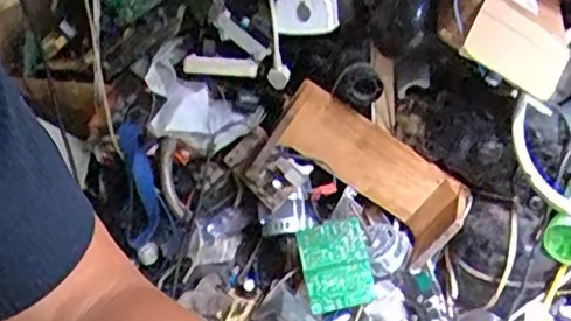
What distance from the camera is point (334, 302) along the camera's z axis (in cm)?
93.9

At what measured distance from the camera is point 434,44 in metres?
0.979

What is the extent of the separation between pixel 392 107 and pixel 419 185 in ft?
0.399

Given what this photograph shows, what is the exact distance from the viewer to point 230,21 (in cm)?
94.3

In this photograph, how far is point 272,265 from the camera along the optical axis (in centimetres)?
103.9

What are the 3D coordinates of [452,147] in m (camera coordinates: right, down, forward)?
(0.254, -0.020, 1.023)

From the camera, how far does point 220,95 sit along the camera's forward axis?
3.488 ft

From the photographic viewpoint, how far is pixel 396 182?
100.5 centimetres

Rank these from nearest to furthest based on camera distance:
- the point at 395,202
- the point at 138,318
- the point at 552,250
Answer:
the point at 138,318
the point at 552,250
the point at 395,202

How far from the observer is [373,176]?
3.349 ft

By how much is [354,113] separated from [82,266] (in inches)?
29.90

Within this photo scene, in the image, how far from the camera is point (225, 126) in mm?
1074

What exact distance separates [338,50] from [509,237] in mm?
365

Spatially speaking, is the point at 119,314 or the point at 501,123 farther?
the point at 501,123

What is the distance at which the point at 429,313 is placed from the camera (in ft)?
3.088

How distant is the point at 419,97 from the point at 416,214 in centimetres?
18.8

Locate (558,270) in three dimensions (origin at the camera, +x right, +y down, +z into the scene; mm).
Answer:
(382, 154, 938)

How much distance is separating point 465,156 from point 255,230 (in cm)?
34.1

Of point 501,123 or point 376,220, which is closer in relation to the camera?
point 501,123

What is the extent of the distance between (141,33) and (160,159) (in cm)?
18.9

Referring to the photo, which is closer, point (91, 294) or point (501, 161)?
point (91, 294)

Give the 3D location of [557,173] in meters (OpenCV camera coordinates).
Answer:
(0.366, 0.017, 0.902)

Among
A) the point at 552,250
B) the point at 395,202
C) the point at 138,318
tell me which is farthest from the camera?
the point at 395,202
